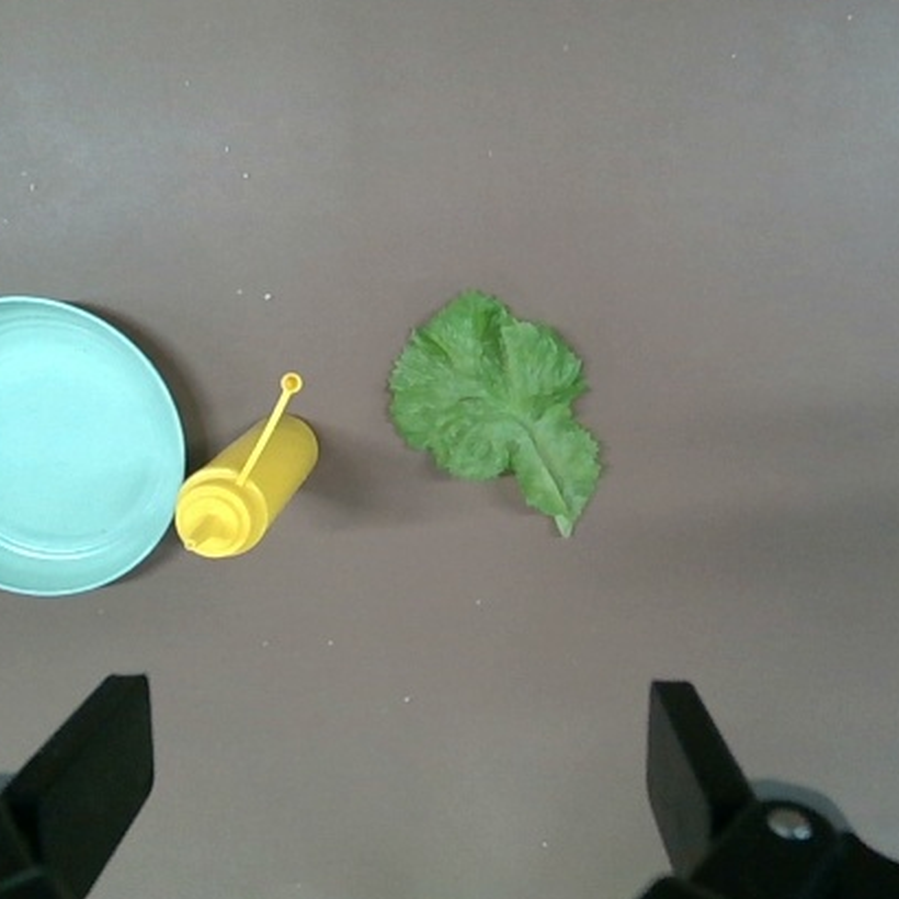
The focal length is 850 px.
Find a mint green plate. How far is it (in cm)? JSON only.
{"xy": [31, 426], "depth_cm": 56.1}
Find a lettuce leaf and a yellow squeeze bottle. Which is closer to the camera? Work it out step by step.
Lettuce leaf: pixel (485, 382), depth ~ 54.3 cm
Yellow squeeze bottle: pixel (235, 496), depth ~ 41.3 cm
Compare the depths: 41.3 < 54.3
Closer: yellow squeeze bottle
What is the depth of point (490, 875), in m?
0.62
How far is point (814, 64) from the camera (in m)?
0.52
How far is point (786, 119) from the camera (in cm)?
52.1
